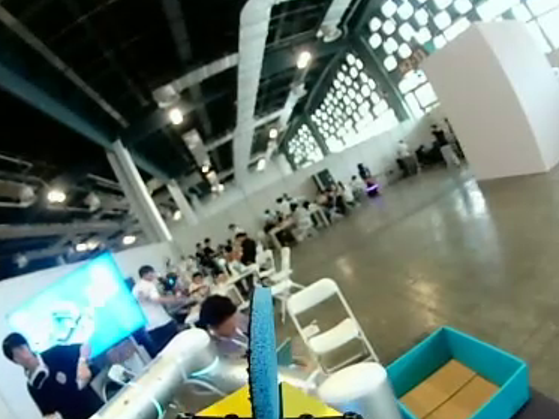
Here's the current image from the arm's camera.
Give me the difference in range between the point at [210, 121] and the point at [78, 89], the first being farther. Measure in m. Number only.
3.12
Assess if the point at [179, 47] is at a larger distance from the camera than the point at [173, 86]. (yes/no)
No.
the depth at the point at [8, 310], in m? Number only.
2.48
Guess how far the point at [225, 207] is from the lens. Measure in m. Number only.
8.14
How far away does the point at [128, 121] sit from the point where this was shot, in m? Number only.
6.56
how far is it the point at [173, 86] to the point at [128, 121]
Measure in m. Number only.
1.38
